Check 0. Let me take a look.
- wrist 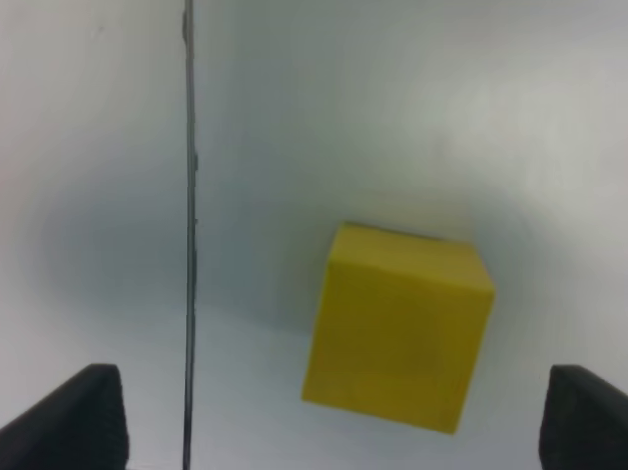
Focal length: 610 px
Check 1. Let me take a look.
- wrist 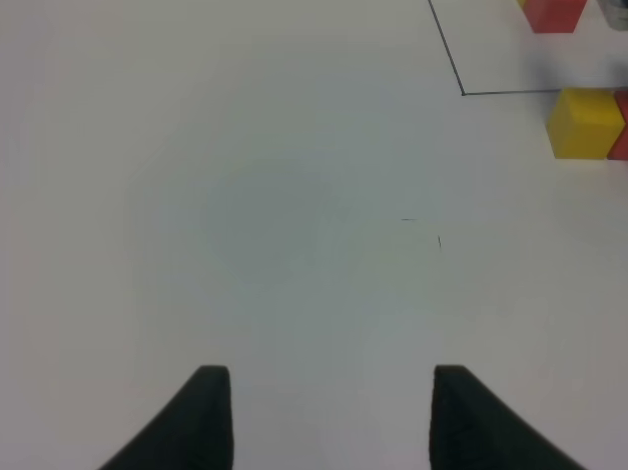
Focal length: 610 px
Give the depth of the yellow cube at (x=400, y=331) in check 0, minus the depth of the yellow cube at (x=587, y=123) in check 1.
-235 mm

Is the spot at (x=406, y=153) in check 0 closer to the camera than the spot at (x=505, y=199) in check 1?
Yes

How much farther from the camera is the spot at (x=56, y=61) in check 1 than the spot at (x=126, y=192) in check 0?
278 mm

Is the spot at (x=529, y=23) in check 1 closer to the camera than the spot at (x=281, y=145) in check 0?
No

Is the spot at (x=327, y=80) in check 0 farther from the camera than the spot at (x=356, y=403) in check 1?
No

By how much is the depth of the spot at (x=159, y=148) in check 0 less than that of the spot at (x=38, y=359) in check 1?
119 mm

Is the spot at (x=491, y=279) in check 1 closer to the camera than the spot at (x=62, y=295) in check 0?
No

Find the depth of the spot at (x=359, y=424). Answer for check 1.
283 mm

